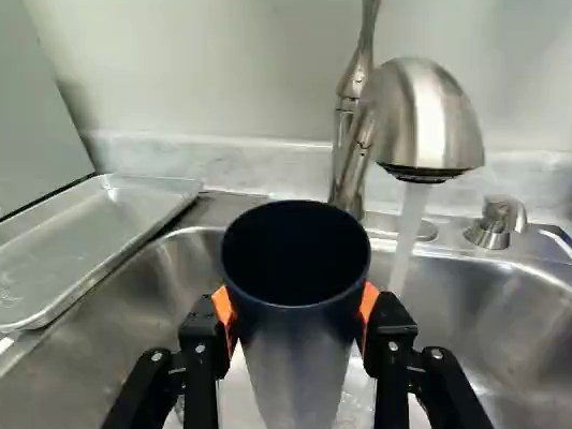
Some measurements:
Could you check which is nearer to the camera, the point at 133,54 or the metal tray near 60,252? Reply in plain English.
In the depth comparison of the point at 133,54 and the metal tray near 60,252, the closer one is the metal tray near 60,252.
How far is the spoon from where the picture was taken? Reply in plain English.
I can't spot any spoon.
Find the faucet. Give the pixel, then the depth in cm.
430,126, 12.1 centimetres
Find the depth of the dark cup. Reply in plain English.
Seen from the camera, the dark cup lies at a depth of 10.6 centimetres.
